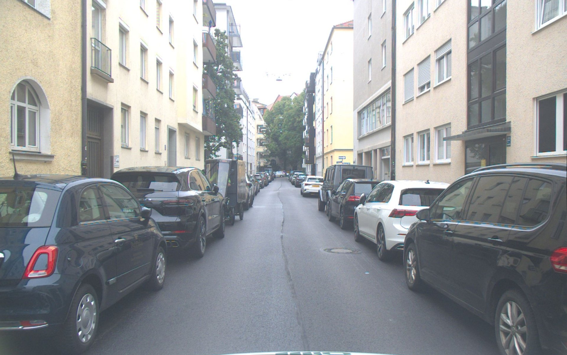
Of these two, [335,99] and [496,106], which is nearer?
[496,106]

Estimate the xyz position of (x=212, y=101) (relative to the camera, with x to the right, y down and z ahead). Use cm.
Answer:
(-609, -560, 3860)

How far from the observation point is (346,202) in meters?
13.8

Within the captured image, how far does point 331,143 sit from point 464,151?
133 feet

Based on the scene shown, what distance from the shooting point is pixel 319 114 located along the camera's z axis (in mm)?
69660

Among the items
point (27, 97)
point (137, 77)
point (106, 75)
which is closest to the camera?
point (27, 97)

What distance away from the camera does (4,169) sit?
9.74 metres

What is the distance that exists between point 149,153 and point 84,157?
288 inches

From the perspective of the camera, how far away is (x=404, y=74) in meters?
22.7

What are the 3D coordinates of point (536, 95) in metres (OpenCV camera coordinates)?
(5.74, -1.75, 11.04)

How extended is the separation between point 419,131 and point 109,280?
17.7 metres

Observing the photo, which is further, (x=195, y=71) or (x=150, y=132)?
(x=195, y=71)

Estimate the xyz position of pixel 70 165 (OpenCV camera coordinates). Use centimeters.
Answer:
(-585, -22, 1279)

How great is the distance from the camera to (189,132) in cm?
3054

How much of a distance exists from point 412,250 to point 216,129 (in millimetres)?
31456

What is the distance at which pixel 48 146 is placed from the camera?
11.8 meters

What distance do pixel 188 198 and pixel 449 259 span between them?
4.69 m

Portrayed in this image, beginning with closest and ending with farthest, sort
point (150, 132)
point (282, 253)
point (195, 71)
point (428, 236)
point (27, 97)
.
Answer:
point (428, 236) < point (282, 253) < point (27, 97) < point (150, 132) < point (195, 71)

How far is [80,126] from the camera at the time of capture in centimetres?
1346

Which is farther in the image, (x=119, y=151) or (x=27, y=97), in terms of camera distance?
(x=119, y=151)

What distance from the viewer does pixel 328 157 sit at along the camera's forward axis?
2283 inches

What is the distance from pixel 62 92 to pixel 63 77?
14.1 inches

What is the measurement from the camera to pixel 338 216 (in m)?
15.4
